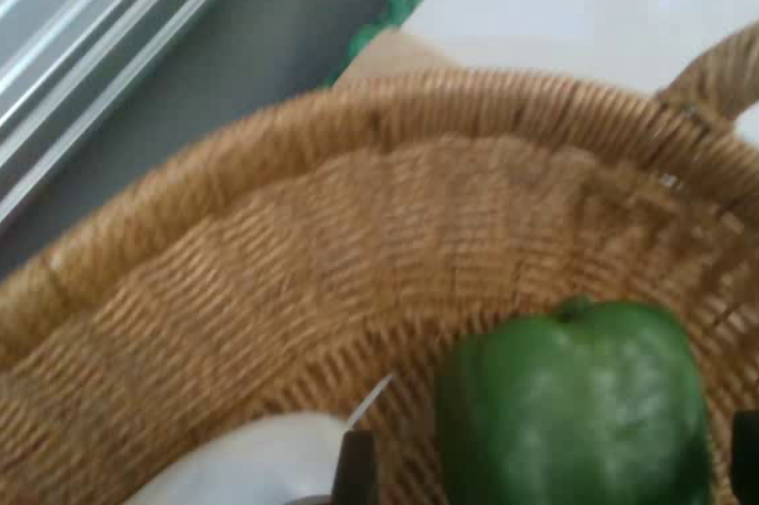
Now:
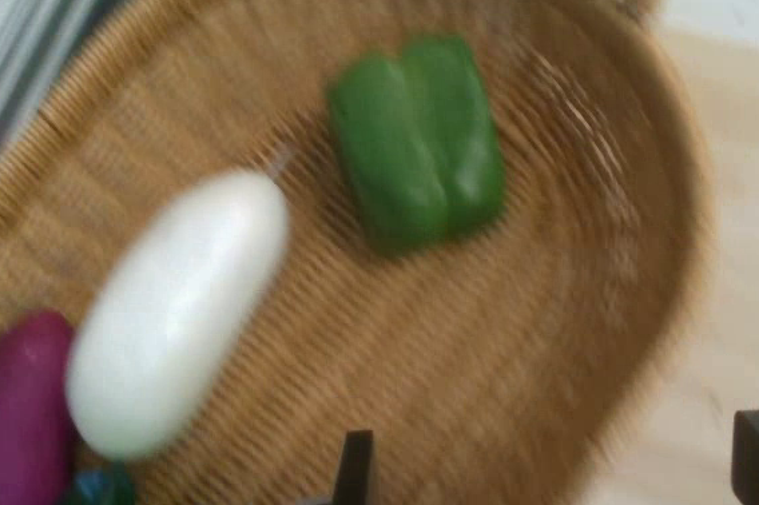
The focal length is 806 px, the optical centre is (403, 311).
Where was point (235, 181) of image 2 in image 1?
[306, 427]
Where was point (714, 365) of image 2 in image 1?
out of view
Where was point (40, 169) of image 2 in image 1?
[21, 330]
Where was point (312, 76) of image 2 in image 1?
[436, 268]
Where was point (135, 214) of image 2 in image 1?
[142, 406]
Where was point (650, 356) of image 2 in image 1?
out of view
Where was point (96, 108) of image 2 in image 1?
[128, 259]
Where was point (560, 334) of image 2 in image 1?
out of view
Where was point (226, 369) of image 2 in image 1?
out of view
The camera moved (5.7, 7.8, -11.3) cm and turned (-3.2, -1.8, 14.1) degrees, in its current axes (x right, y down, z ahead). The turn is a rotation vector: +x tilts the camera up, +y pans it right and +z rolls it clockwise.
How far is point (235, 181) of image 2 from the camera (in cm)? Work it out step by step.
Same point in image 1: (306, 427)
Lens distortion: small
Corrected for the turn = (306, 427) rotated by (3.2, 1.8, -14.1) degrees = (357, 398)
Shift in y = 398 - 181 = 217 px
Pixels from centre = 398 - 311 = 87 px
Depth = (focal length * move down - pixels from centre * move ahead) / shift = (806 * 7.8 - 87 * (-11.3)) / 217 = (6286.8 - (-983.1)) / 217 = 7269.9 / 217 = 33.5 cm
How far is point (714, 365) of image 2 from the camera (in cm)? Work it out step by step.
Same point in image 1: out of view, so can't triangulate
Estimated depth: about 33.9 cm
